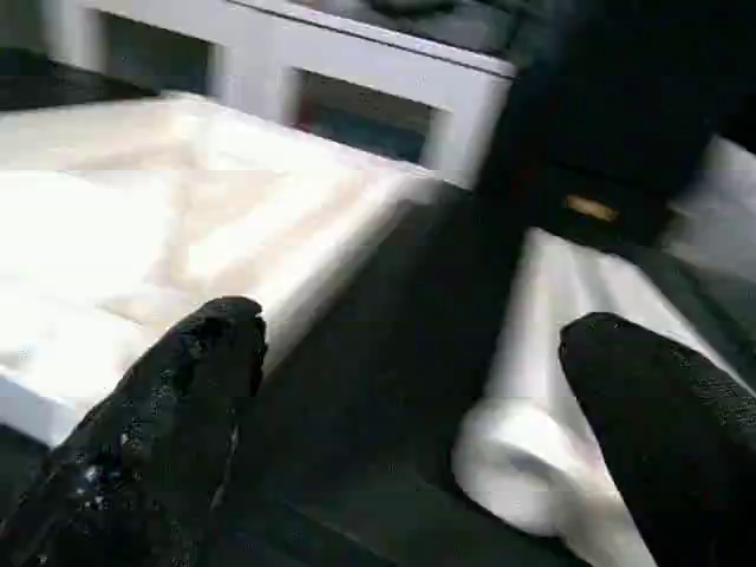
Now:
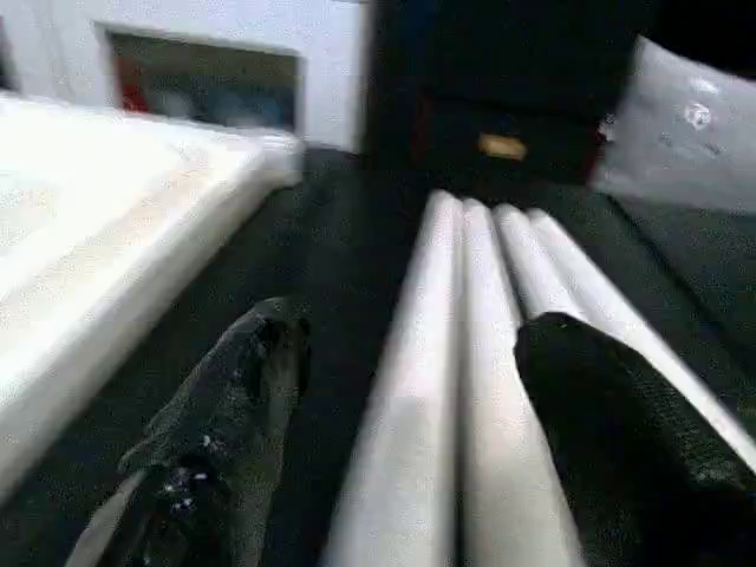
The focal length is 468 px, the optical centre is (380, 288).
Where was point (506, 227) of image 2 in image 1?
[592, 263]
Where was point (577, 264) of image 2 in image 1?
[647, 294]
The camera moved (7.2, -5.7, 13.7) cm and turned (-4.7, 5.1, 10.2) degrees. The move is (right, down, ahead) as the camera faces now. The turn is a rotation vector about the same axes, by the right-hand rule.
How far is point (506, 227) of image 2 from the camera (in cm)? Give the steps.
In image 1: (592, 263)
Lens distortion: small
Corrected for the turn = (592, 263) rotated by (4.7, -5.1, -10.2) degrees = (535, 193)
Disparity in y = 193 − 227 = -34 px
Pixels from centre = 193 − 288 = -95 px
Depth = (focal length × move down − pixels from centre × move ahead) ÷ disparity = (468 × (-5.7) − (-95) × 13.7) ÷ (-34) = (-2667.6 − (-1301.5)) ÷ (-34) = -1366.1 ÷ (-34) = 40.2 cm
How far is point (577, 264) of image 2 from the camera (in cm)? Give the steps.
In image 1: (647, 294)
Lens distortion: small
Corrected for the turn = (647, 294) rotated by (4.7, -5.1, -10.2) degrees = (590, 214)
Disparity in y = 214 − 264 = -50 px
Pixels from centre = 214 − 288 = -74 px
Depth = (focal length × move down − pixels from centre × move ahead) ÷ disparity = (468 × (-5.7) − (-74) × 13.7) ÷ (-50) = (-2667.6 − (-1013.8)) ÷ (-50) = -1653.8 ÷ (-50) = 33.1 cm
